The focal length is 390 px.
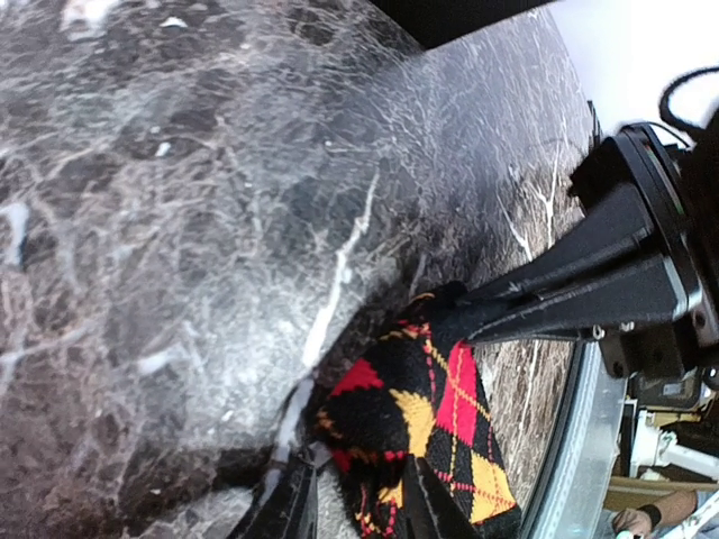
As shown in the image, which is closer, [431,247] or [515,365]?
[431,247]

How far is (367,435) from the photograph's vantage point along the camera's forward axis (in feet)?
0.294

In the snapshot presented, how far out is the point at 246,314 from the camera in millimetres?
89

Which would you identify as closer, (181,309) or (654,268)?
(181,309)

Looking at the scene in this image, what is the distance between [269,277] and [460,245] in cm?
9.5

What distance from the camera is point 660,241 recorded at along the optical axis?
102 mm

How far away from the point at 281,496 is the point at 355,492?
42 mm

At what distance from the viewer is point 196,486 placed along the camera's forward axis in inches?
2.96

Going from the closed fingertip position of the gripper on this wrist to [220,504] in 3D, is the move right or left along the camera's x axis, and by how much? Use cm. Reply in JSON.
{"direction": "left", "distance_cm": 3.4}

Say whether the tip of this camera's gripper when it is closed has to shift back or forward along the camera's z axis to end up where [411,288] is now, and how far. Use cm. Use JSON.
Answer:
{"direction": "forward", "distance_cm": 4.2}

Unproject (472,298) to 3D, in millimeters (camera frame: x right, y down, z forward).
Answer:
(41, 9, 124)

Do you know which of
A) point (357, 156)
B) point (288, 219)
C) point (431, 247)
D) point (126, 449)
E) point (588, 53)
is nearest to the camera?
point (126, 449)

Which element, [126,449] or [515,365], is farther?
[515,365]

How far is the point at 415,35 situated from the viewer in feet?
0.488

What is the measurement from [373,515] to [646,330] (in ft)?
0.419

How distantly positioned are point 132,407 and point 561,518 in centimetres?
40.0

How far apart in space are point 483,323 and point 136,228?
10.5cm

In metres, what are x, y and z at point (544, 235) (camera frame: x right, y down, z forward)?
(0.136, -0.025, 0.246)

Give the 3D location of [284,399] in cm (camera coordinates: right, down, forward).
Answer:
(-1.7, 3.3, 9.5)

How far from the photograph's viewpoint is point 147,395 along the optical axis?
0.071m

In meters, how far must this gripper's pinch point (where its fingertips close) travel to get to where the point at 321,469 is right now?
0.014

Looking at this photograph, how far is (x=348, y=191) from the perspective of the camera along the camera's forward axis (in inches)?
4.55

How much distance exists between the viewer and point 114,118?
0.068m

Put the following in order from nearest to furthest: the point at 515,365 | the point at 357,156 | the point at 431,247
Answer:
1. the point at 357,156
2. the point at 431,247
3. the point at 515,365

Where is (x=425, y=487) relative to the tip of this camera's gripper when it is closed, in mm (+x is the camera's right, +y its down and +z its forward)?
(14, -7, -20)

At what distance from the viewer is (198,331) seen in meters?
0.080

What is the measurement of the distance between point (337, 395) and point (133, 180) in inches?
2.83
